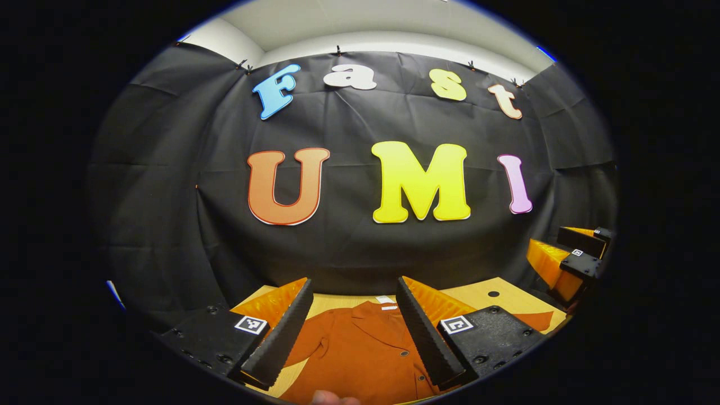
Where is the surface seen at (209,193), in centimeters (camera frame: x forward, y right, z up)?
(51.2, -56.9, 5.4)

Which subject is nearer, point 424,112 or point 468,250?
point 424,112

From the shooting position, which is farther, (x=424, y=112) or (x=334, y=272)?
(x=334, y=272)

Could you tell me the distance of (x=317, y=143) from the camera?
470mm

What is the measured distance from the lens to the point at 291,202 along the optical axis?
51.7 cm

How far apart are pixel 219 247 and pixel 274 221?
13.49 inches

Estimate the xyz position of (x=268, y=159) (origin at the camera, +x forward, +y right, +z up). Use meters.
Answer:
(0.489, -0.280, 0.164)

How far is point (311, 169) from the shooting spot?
0.494 meters

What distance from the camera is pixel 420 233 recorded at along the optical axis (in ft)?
1.722

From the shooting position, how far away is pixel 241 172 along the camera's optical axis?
1.640 ft

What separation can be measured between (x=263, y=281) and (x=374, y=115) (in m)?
0.749

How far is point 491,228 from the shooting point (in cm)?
50.4

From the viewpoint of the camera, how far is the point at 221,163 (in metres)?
0.488

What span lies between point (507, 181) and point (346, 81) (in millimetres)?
649

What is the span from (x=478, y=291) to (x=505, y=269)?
0.545ft

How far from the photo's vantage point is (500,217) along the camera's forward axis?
49.4cm

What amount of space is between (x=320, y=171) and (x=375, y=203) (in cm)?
18.9

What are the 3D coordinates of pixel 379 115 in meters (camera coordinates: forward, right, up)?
(0.436, 0.059, 0.283)

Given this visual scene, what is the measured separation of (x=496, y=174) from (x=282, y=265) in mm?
819

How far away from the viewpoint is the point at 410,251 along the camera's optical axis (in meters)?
0.534
